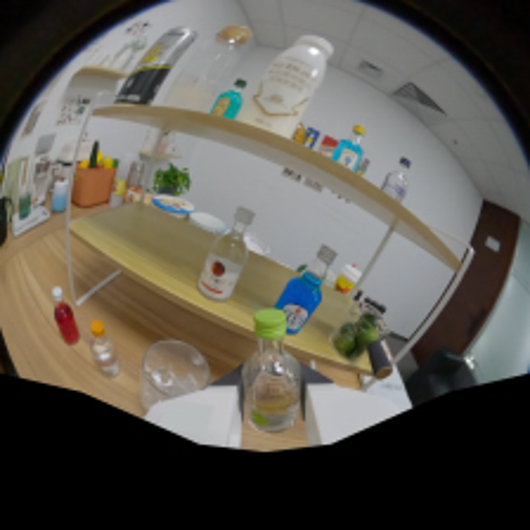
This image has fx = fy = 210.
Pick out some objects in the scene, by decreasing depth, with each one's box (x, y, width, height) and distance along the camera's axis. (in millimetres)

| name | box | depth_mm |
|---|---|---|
| green potted plant | [154, 163, 38, 33] | 1238 |
| clear liquor bottle | [381, 159, 31, 42] | 229 |
| small teal bottle | [331, 125, 33, 48] | 224 |
| small teal bottle | [211, 78, 35, 40] | 219 |
| small teal bottle | [274, 246, 62, 88] | 197 |
| clear drinking glass | [140, 341, 71, 71] | 193 |
| white bottle | [199, 206, 57, 94] | 193 |
| small bottle with orange cap | [90, 322, 28, 54] | 170 |

